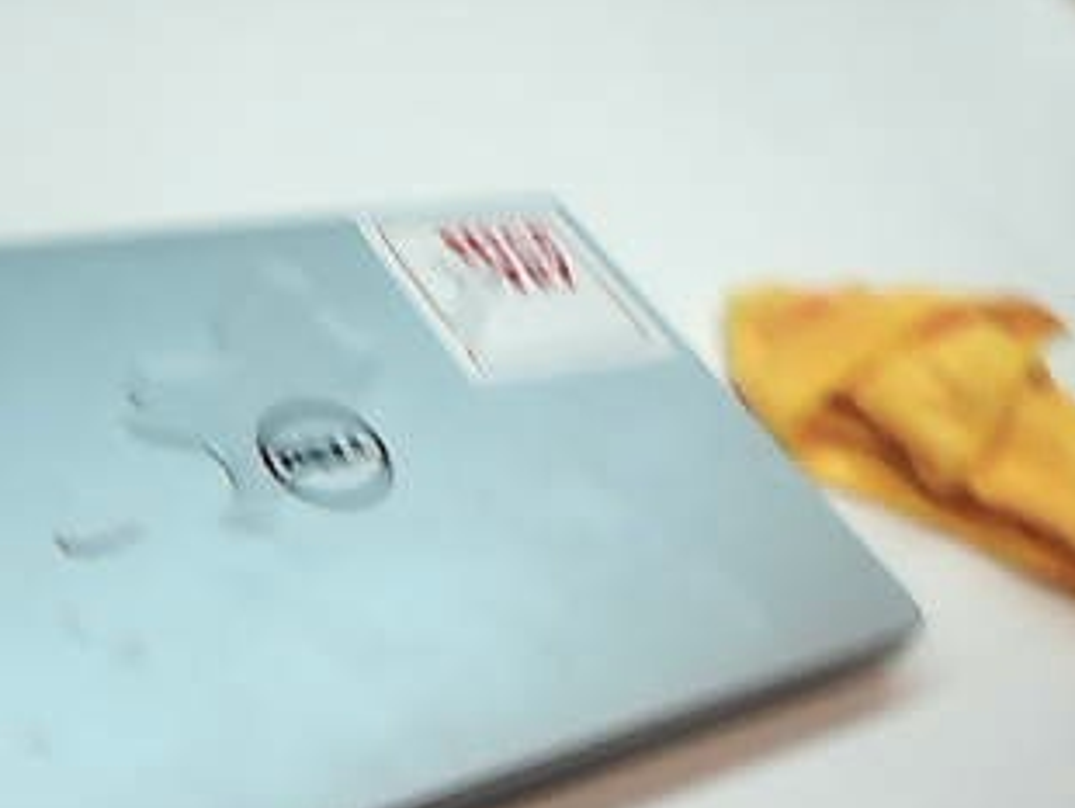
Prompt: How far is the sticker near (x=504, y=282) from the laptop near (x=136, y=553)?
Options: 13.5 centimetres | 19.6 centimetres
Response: 19.6 centimetres

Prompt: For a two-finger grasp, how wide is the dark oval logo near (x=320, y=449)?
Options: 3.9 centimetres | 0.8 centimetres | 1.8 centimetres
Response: 3.9 centimetres

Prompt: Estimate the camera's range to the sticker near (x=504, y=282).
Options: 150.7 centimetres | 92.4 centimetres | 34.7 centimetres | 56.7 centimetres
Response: 56.7 centimetres

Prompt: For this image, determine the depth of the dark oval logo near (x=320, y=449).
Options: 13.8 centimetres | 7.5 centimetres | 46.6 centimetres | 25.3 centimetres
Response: 46.6 centimetres

